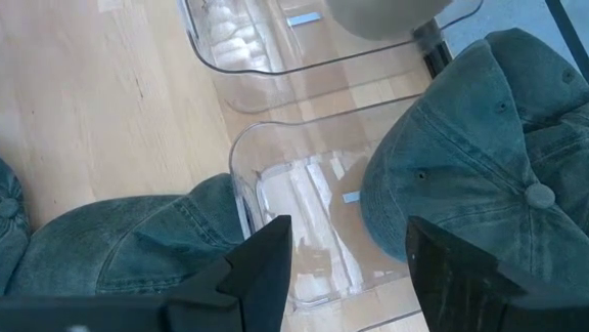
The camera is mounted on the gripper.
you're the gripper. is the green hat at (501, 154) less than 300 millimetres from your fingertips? Yes
